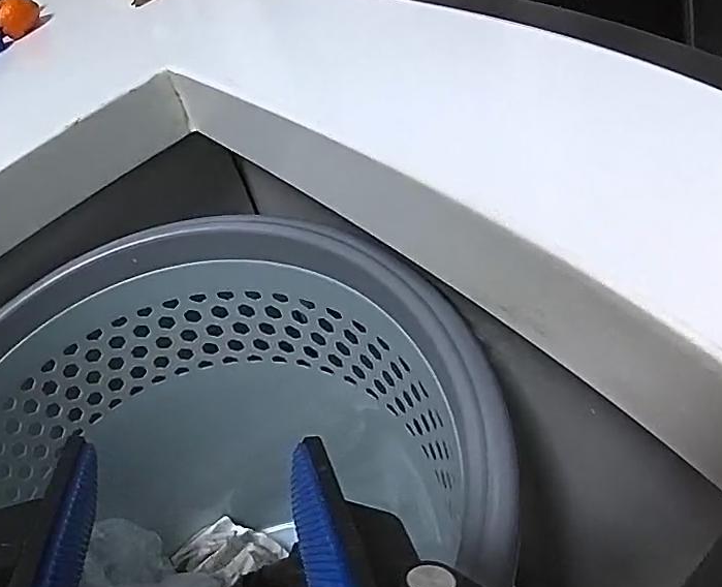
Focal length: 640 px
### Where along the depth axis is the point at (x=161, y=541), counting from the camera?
15.1 inches

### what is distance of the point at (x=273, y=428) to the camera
14.4 inches

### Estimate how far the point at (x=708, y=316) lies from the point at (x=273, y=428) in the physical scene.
11.3 inches

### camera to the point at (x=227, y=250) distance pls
11.2 inches

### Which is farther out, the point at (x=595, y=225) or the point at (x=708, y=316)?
the point at (x=595, y=225)

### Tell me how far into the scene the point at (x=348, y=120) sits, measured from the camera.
7.8 inches

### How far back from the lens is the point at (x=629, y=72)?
7.3 inches

